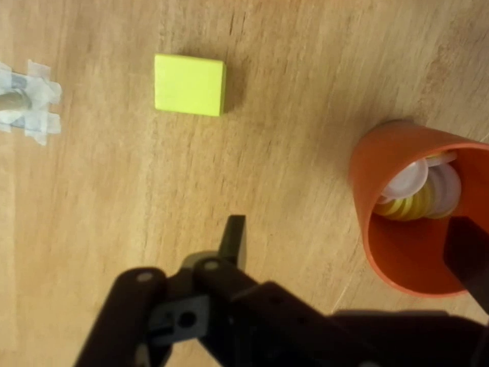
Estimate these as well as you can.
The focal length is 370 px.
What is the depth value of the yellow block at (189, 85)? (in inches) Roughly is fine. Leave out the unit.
8
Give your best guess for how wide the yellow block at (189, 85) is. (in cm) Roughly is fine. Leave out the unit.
4
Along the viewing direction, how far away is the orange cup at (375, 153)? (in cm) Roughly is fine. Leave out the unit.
19
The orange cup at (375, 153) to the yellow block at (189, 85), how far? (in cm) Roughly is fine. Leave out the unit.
10
